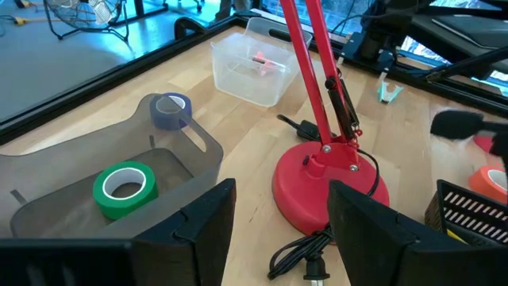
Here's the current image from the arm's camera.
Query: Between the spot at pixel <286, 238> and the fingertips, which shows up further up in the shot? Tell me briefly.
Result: In the shot, the fingertips appear further up.
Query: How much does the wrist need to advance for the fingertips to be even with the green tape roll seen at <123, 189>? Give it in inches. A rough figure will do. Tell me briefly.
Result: Approximately 6 inches.
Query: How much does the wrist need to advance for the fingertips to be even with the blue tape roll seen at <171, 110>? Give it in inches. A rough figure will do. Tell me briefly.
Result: Approximately 8 inches.
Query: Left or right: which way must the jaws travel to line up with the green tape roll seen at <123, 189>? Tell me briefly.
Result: Left.
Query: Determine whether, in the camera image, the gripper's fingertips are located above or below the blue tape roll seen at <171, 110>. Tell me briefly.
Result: The gripper's fingertips appear below the blue tape roll seen at <171, 110> in the camera image.
